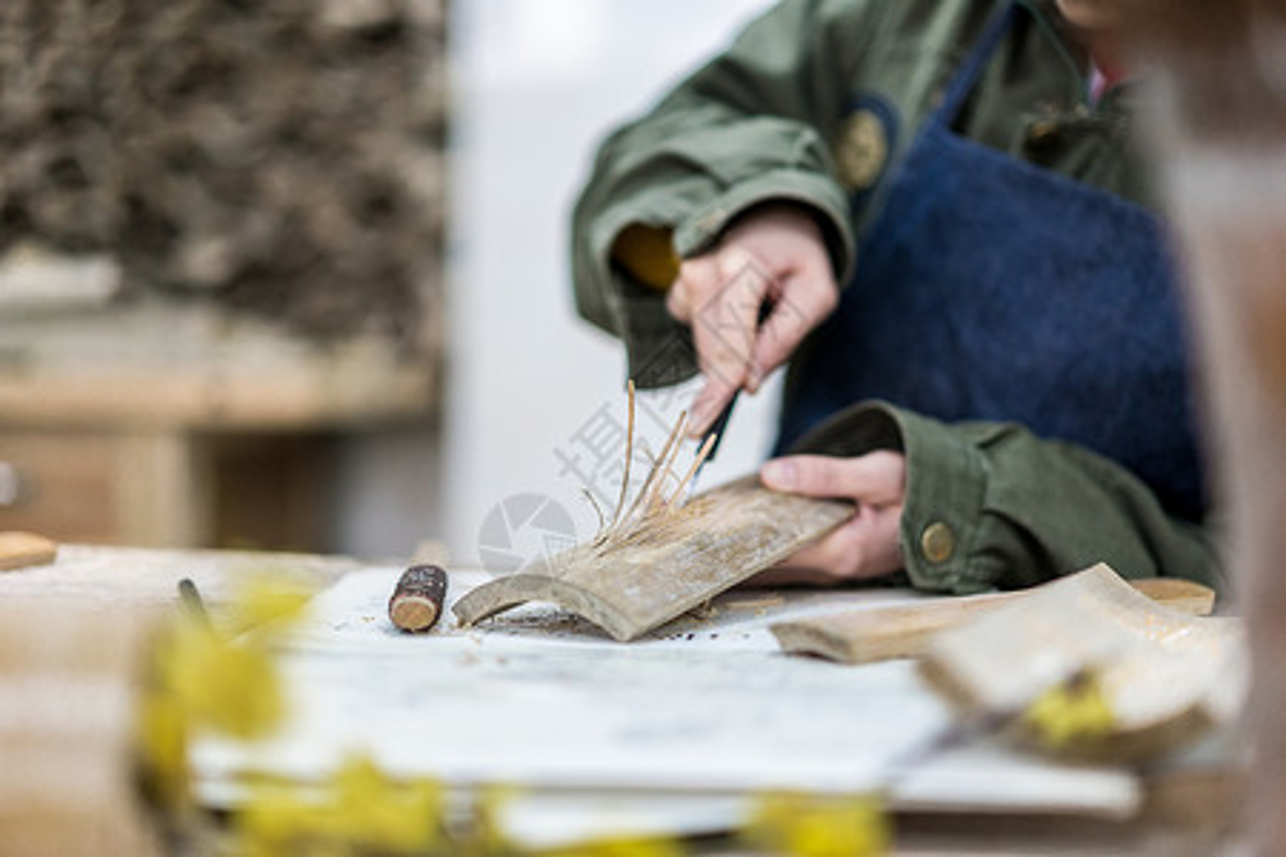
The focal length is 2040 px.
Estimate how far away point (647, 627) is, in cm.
127.8
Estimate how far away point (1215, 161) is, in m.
0.97
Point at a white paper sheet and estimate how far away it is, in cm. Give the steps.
Pixel: (624, 715)
Endpoints: (204, 741), (1130, 775)
Span in the image = √((1130 − 204)² + (775 − 741)²) = 927 px
Real span ≈ 49.0 cm
Distance = focal length × real span / span in the image = 2040 × 49.0 / 927 = 107.8 cm
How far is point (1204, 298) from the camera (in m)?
0.97
